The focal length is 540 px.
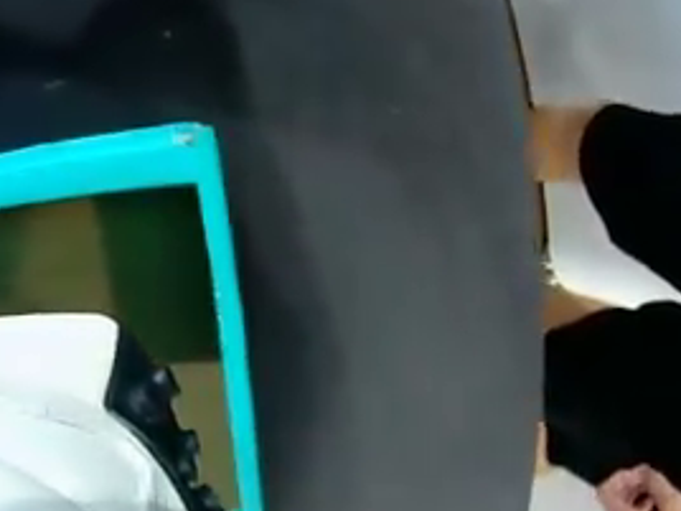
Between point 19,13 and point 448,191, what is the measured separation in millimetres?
319

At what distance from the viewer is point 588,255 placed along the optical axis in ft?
3.345

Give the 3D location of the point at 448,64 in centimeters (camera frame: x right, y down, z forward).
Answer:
(8.2, -13.5, 36.4)

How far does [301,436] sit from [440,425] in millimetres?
106

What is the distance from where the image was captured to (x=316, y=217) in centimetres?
34.9

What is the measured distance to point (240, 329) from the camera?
202mm

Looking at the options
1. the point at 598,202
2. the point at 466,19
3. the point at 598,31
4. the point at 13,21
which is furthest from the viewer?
the point at 598,31

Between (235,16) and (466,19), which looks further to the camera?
(466,19)

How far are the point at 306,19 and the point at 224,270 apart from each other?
0.219m

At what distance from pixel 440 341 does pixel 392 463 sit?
95 millimetres

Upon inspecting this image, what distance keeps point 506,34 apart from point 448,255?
6.93 inches

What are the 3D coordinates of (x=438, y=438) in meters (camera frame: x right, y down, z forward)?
(0.078, 0.132, 0.382)

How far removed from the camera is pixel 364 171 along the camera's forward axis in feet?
1.162

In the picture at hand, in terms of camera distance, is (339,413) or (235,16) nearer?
(235,16)

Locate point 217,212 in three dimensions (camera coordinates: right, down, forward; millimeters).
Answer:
(-45, -16, 197)

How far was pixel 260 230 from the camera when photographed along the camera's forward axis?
13.43 inches

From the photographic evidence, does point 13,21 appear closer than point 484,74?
Yes

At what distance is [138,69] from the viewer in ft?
1.038

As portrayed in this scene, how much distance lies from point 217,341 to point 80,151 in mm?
179

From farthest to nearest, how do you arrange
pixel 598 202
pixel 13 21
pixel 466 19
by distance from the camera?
pixel 598 202, pixel 466 19, pixel 13 21

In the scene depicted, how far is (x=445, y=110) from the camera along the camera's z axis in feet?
1.199

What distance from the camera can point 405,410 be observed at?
0.374 m

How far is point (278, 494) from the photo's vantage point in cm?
35.7
